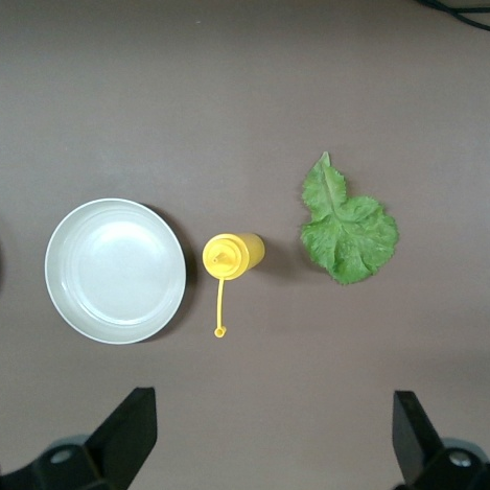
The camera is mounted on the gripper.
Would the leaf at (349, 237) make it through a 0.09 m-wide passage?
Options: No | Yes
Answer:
No
